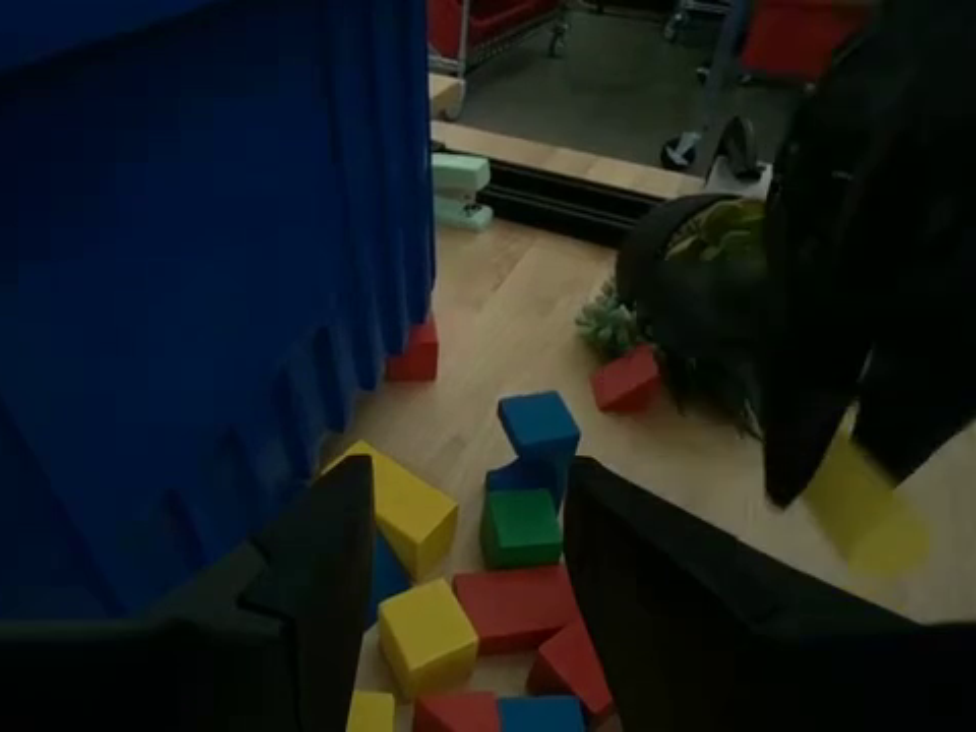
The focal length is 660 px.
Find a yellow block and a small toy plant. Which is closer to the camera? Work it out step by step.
Yellow block: at (423, 627), depth ≈ 25.1 cm
Small toy plant: at (678, 303), depth ≈ 21.7 cm
Compare the depths: 21.7 < 25.1
Closer to the camera: small toy plant
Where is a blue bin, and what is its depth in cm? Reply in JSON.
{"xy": [98, 265], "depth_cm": 15.9}
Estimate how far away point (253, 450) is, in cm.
23.9
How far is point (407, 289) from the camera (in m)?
0.34
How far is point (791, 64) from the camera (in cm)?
197.3
